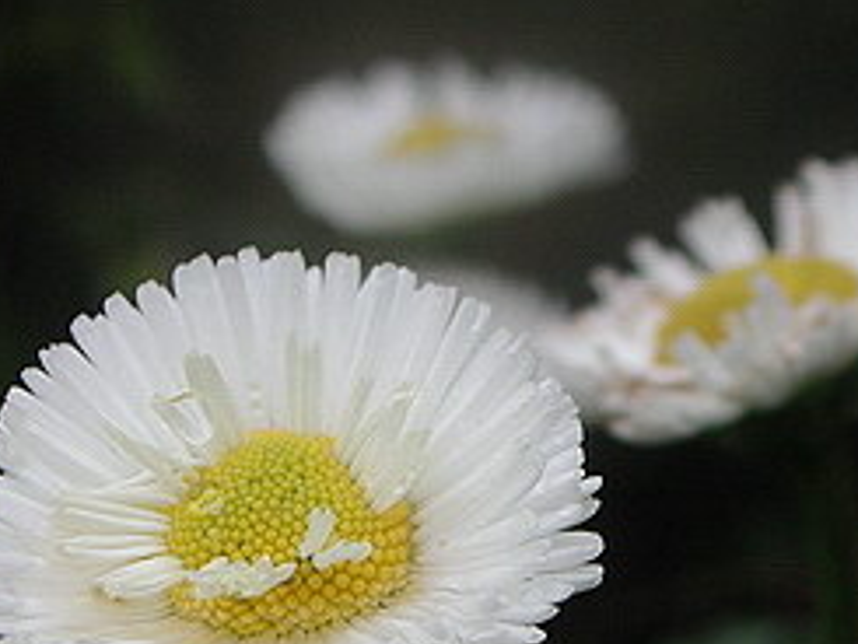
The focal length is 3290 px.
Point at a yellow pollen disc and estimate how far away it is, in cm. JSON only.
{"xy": [278, 537], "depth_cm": 15.2}
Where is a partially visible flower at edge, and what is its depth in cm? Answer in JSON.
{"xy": [765, 299], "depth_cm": 18.2}
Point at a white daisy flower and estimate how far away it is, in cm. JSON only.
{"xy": [278, 519], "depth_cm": 15.3}
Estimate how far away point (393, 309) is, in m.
0.155
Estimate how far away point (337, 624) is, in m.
0.151
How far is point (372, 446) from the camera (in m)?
0.155
